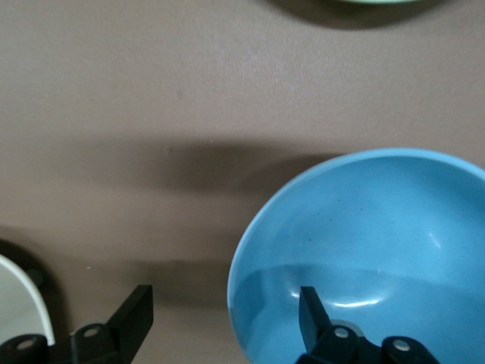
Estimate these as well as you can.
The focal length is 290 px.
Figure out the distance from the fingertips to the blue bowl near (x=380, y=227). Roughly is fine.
9 cm
